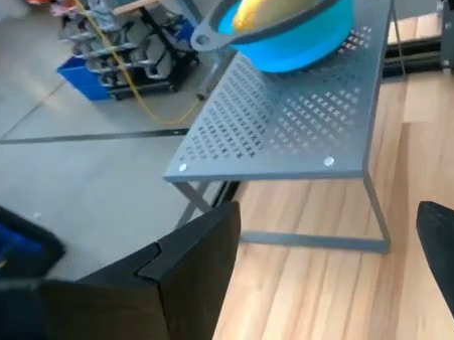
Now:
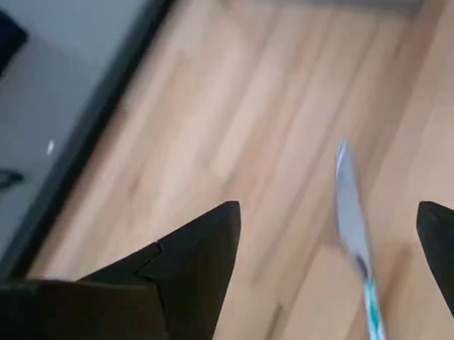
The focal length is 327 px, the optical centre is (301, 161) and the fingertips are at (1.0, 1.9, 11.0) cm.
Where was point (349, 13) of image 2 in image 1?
[340, 249]
